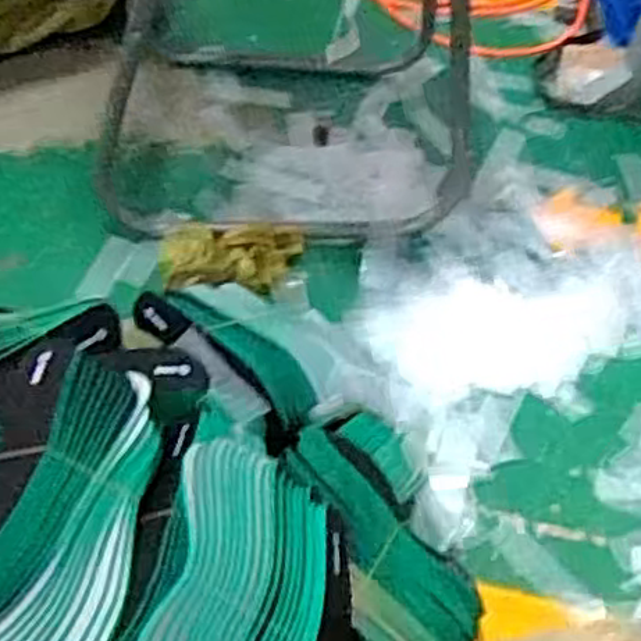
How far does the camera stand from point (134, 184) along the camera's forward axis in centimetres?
146.4

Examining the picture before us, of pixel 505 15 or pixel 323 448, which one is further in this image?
pixel 505 15

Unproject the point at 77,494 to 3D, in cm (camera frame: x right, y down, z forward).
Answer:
(-21.6, 15.4, 81.4)

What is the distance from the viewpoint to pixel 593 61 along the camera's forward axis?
180.8 cm

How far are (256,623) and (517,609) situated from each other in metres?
0.35

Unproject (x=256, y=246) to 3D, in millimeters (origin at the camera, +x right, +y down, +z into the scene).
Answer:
(-91, -104, 1320)

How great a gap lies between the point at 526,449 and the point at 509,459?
0.105 ft

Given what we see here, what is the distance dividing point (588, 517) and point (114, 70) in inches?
47.14

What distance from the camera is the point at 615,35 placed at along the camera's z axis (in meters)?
1.86

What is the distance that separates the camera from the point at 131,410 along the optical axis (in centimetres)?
88.0

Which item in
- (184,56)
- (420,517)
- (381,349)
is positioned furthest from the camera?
(184,56)

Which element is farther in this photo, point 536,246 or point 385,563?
point 536,246

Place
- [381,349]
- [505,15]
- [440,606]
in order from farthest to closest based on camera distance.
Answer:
[505,15], [381,349], [440,606]

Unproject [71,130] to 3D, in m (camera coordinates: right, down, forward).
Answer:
(-0.448, -0.342, 1.676)

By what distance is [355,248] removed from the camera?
1.39 metres

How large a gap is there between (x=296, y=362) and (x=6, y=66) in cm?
88.3

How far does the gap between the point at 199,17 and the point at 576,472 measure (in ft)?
3.64

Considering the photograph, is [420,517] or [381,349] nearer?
[420,517]

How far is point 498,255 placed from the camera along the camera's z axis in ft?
4.63

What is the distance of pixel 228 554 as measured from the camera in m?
0.80

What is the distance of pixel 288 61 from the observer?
1.77 metres

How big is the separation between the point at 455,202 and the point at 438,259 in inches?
5.20

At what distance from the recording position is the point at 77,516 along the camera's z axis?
0.81m
